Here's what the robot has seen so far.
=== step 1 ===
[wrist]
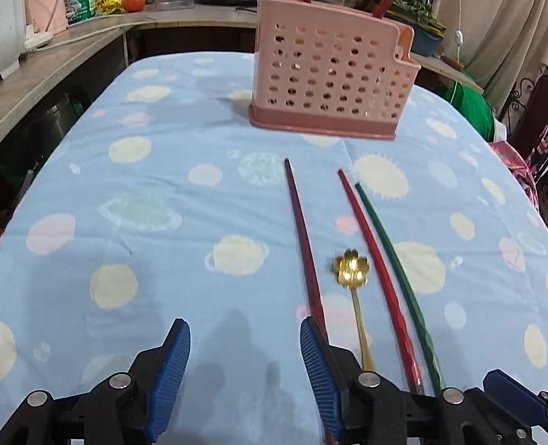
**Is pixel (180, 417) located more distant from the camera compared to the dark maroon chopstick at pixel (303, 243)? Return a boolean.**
false

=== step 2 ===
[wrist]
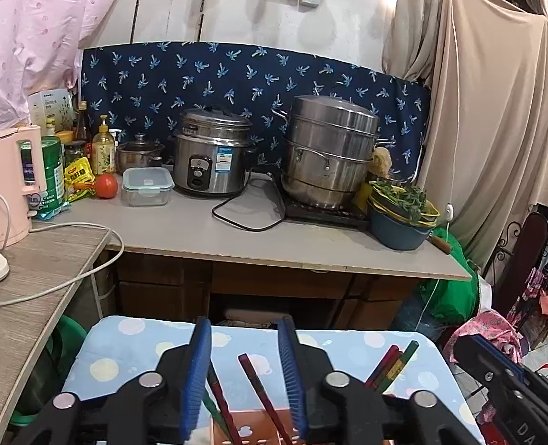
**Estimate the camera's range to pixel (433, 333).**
40.5 in

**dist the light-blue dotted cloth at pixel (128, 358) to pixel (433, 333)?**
44.5 in

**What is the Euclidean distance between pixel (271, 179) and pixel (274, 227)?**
17.4 in

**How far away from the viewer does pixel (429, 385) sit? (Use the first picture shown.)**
6.1 in

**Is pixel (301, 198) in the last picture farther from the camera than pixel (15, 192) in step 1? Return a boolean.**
true

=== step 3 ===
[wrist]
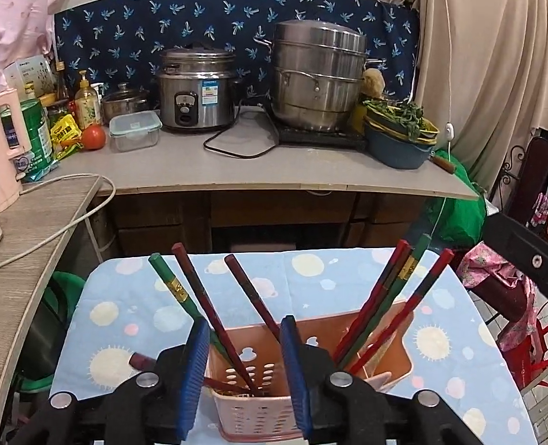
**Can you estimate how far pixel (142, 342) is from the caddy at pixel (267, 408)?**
9.0 in

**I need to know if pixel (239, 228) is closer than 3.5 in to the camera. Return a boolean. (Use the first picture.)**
false

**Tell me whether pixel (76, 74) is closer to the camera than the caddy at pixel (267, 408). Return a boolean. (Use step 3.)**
false

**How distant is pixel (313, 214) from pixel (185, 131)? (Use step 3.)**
18.3 in

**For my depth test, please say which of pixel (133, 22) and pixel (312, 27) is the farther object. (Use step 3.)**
pixel (133, 22)

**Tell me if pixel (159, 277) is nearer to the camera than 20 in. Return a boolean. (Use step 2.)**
false

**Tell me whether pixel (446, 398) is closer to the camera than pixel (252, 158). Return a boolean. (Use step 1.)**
true

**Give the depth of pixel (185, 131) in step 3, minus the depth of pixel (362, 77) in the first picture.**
22.4 in

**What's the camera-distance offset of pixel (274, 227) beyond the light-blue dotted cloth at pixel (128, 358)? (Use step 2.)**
17.0 in

